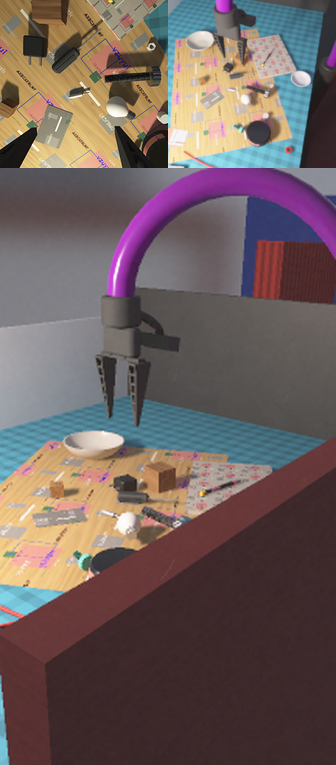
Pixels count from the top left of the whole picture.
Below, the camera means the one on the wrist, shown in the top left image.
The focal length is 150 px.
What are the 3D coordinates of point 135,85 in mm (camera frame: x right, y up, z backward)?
(101, -3, -284)

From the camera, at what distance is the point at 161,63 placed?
273 mm

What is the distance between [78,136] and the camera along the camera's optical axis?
0.312 metres

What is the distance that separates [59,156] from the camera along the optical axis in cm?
32.4

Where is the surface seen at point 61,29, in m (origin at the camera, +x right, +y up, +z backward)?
(-0.041, 0.098, -0.270)

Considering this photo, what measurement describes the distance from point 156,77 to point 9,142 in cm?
31.9

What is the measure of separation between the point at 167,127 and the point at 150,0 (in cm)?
24.8

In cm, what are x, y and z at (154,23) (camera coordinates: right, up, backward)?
(12.8, 11.1, -25.9)

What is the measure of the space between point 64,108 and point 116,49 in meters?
0.156

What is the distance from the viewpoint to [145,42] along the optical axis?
266mm

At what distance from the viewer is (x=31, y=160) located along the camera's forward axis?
1.077ft

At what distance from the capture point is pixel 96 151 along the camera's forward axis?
317mm

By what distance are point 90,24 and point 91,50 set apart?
1.87 inches

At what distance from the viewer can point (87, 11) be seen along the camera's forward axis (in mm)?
261

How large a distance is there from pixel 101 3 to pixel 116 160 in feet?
1.039

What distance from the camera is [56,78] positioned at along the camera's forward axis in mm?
288

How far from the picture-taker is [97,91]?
0.952 feet
